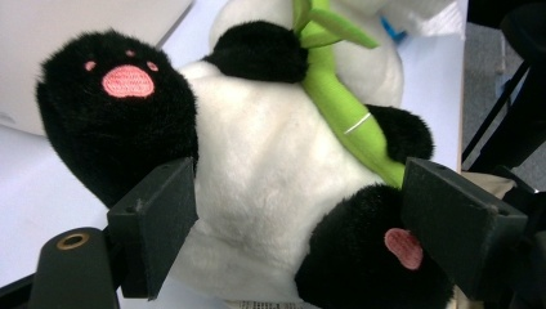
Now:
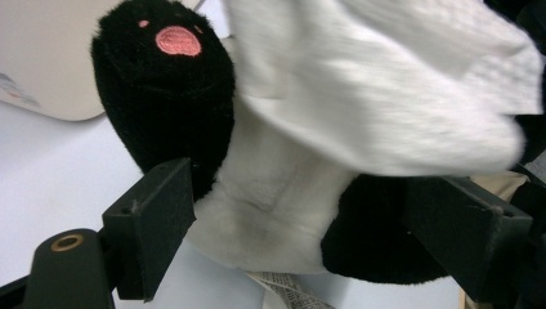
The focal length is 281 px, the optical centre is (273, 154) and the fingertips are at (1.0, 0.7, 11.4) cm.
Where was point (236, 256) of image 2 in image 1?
[211, 288]
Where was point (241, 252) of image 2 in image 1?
[215, 285]
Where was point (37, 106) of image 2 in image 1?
[13, 122]
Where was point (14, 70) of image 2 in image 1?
out of view
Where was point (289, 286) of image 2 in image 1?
out of view
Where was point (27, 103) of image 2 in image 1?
[3, 120]
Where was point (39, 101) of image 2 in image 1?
[14, 117]
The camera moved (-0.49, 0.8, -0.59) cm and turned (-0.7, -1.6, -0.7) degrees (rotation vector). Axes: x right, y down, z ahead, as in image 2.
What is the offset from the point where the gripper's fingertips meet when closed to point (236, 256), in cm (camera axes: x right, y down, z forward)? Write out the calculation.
In image 1: (211, 288)
Lens distortion: small
Without the rotation = (211, 288) rotated by (0.7, 1.6, 0.7) degrees = (218, 282)
Parallax in y = 282 - 256 = 26 px
Pixels from centre = 282 - 154 = 128 px
Depth = (focal length * move down - pixels from centre * move ahead) / parallax = (281 * 0.8 - 128 * (-0.59)) / 26 = (224.8 - (-75.52)) / 26 = 300.32 / 26 = 11.6 cm
Right of the camera = (x - centre x) * depth / focal length = (236 - 273) * 11.6 / 281 = -1.5 cm
Down from the camera = (y - centre y) * depth / focal length = (256 - 154) * 11.6 / 281 = 4.2 cm
From the fingertips = (right, down, depth) - fingertips = (-1.5, 4.2, 11.6) - (1.0, 0.7, 11.4) = (-2.5, 3.5, 0.2) cm
Would closing now pinch that exact spot? no
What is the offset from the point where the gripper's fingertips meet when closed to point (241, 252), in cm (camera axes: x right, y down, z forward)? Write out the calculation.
In image 1: (215, 285)
Lens distortion: small
Without the rotation = (215, 285) rotated by (0.7, 1.6, 0.7) degrees = (222, 279)
Parallax in y = 279 - 252 = 27 px
Pixels from centre = 279 - 154 = 125 px
Depth = (focal length * move down - pixels from centre * move ahead) / parallax = (281 * 0.8 - 125 * (-0.59)) / 27 = (224.8 - (-73.75)) / 27 = 298.55 / 27 = 11.1 cm
Right of the camera = (x - centre x) * depth / focal length = (241 - 273) * 11.1 / 281 = -1.3 cm
Down from the camera = (y - centre y) * depth / focal length = (252 - 154) * 11.1 / 281 = 3.9 cm
From the fingertips = (right, down, depth) - fingertips = (-1.3, 3.9, 11.1) - (1.0, 0.7, 11.4) = (-2.3, 3.2, -0.3) cm
Would closing now pinch that exact spot? no
